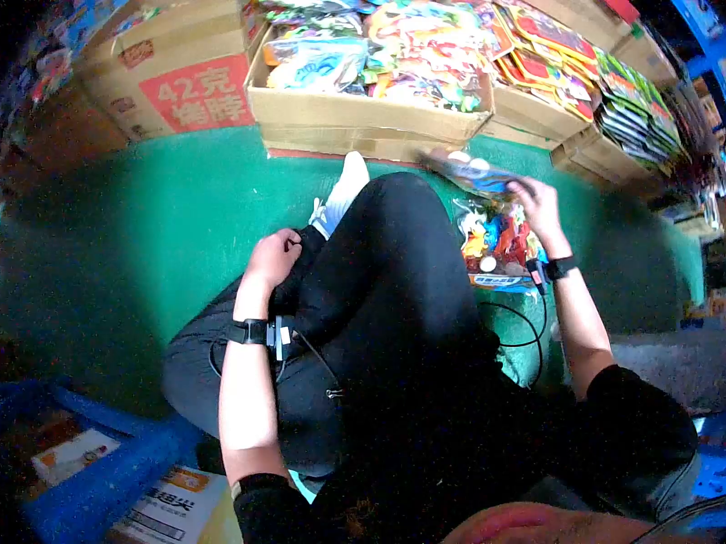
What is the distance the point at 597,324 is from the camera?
34.3 centimetres

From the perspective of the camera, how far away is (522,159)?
0.769 m

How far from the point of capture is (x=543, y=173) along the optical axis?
780mm

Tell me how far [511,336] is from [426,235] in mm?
403

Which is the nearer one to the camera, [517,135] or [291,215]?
[291,215]

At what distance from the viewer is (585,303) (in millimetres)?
358

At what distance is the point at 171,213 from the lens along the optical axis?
1.895 feet

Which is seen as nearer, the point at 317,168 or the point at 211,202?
the point at 211,202

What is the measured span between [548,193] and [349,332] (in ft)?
1.386

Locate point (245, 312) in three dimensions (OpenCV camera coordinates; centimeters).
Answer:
(-16.9, 5.7, 36.9)

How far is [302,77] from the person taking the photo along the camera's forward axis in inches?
17.99

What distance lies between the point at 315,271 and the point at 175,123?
60.5cm

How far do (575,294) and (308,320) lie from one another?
470 mm

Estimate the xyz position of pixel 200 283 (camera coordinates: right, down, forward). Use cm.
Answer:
(-38.1, 2.5, 57.3)

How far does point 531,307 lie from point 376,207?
541mm

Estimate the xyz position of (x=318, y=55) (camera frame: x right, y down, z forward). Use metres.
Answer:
(-0.101, -0.455, 0.449)

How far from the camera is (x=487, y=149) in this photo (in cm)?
73.4

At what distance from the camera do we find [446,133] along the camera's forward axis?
0.523 metres

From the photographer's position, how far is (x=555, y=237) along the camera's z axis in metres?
0.392

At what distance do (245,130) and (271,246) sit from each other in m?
0.468
